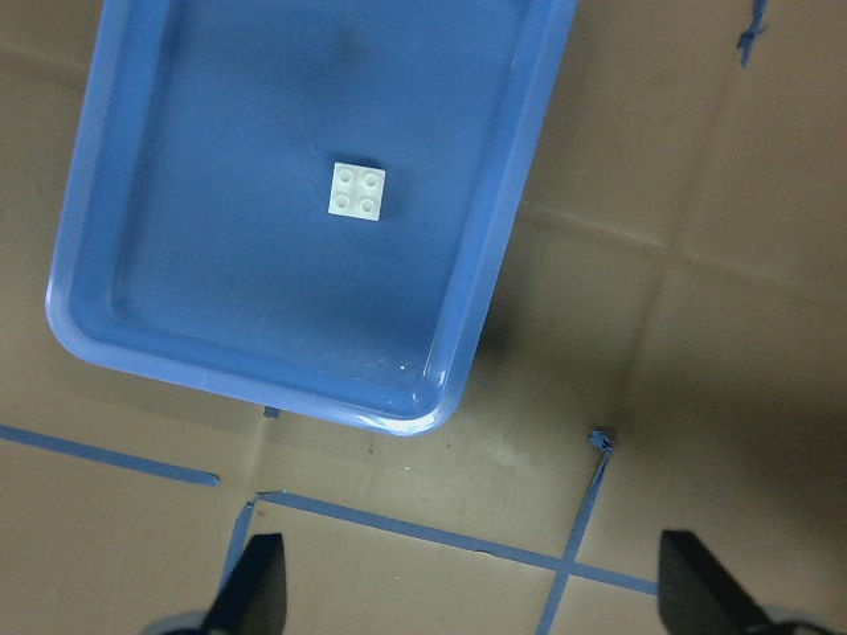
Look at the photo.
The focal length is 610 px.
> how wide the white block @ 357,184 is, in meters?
About 0.032 metres across.
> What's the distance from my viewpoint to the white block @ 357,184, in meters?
The depth is 0.385 metres.
